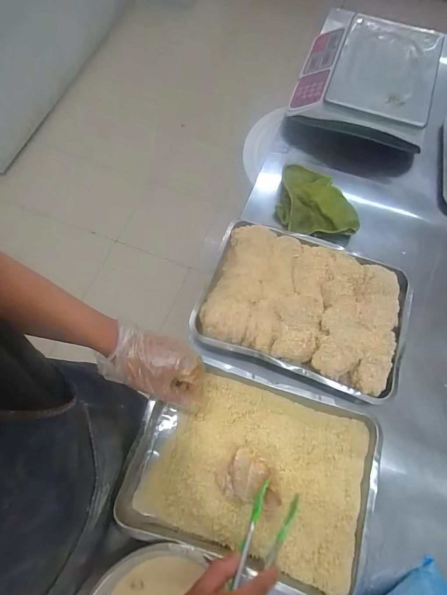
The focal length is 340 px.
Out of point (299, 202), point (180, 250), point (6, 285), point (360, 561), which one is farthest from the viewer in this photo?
point (180, 250)

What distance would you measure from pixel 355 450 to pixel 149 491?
348 mm

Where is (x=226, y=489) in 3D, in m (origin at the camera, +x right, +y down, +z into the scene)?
(0.005, 0.307, 0.548)

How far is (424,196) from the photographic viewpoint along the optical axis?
0.83 metres

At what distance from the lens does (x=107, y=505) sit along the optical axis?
19.04 inches

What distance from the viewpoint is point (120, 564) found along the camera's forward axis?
18.51 inches

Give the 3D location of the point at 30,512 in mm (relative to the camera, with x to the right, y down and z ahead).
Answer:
(-155, 174, 277)

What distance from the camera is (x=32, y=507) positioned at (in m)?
0.28

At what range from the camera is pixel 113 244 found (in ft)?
5.57

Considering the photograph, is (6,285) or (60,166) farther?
(60,166)

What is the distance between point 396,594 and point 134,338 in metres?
0.52

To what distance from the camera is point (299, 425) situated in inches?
23.51

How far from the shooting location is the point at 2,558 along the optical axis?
0.26 m

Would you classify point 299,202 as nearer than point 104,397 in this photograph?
No

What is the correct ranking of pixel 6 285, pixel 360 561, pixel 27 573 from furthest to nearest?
1. pixel 360 561
2. pixel 6 285
3. pixel 27 573

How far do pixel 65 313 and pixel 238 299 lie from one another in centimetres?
29.1

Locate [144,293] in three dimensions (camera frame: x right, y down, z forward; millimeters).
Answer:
(-385, -18, 1681)

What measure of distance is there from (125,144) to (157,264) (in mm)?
710

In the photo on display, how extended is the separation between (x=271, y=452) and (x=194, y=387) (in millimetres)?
188

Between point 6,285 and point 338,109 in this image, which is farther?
point 338,109

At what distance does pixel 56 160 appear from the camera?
1.81 m

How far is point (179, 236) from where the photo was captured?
5.625 feet

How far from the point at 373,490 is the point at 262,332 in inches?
11.67
